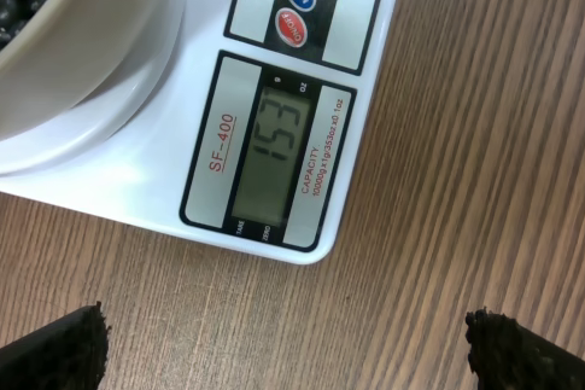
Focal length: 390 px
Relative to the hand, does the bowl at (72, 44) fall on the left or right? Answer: left
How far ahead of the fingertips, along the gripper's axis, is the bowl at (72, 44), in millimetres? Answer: 14
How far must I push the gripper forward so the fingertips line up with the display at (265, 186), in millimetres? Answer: 68
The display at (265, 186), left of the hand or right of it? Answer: left
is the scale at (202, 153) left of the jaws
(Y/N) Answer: Y
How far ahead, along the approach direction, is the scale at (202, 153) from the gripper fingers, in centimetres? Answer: 7.1
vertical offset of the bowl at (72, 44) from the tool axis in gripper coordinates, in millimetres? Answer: up by 64
